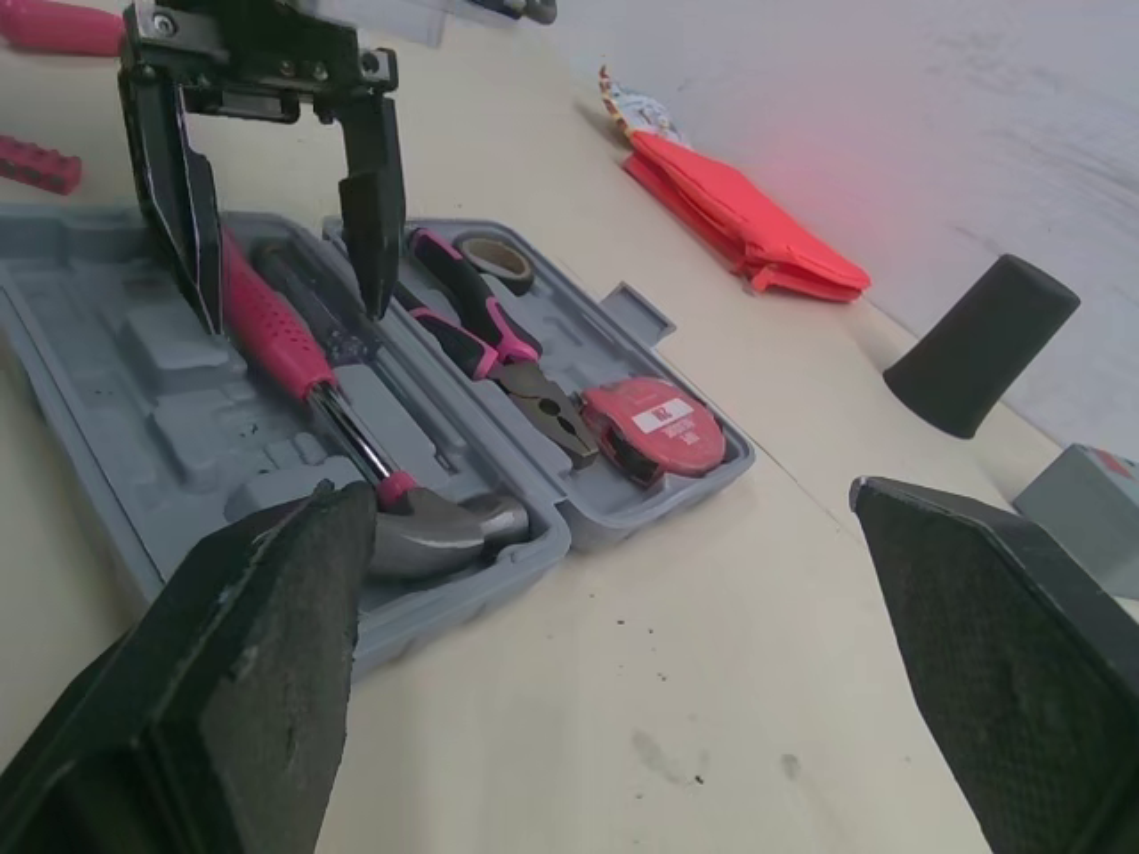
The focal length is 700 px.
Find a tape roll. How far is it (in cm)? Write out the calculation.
Position in the image: (500, 258)
Endpoints: (465, 237), (533, 282)
Apparent size = √((533 - 465)² + (282 - 237)²) = 82 px
Real size ≈ 4.4 cm
Depth = focal length × real size / apparent size = 700 × 4.4 / 82 = 37.6 cm
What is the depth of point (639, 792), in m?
0.182
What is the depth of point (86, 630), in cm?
15.3
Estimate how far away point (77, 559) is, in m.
0.165
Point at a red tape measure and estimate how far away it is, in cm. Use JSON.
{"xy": [650, 426], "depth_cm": 29.1}
